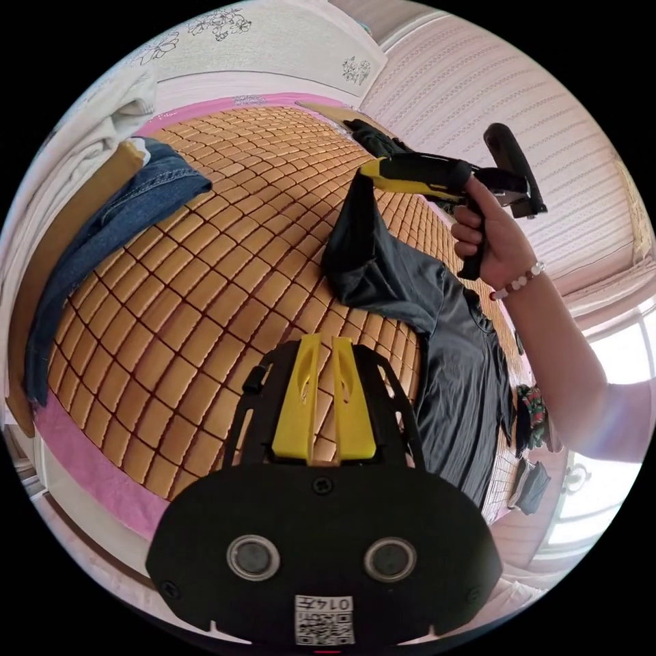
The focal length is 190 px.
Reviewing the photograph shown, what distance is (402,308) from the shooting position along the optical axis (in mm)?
302

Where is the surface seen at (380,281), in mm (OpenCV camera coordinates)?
(74, -79, 272)

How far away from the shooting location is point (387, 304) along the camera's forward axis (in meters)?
0.284

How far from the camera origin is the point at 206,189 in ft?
0.558

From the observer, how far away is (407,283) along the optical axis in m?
0.346

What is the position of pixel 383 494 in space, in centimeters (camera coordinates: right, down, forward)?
(1.5, 4.6, 4.3)

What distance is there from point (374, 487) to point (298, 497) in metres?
0.022

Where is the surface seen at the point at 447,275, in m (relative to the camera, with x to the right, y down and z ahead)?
(0.330, -0.169, 0.472)

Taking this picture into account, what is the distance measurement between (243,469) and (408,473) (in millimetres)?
52

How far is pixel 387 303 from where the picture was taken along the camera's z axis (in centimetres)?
28.4

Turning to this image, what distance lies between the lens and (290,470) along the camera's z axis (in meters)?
0.049

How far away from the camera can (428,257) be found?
42.3 cm

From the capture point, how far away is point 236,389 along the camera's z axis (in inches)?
6.68

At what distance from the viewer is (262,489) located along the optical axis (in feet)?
0.141
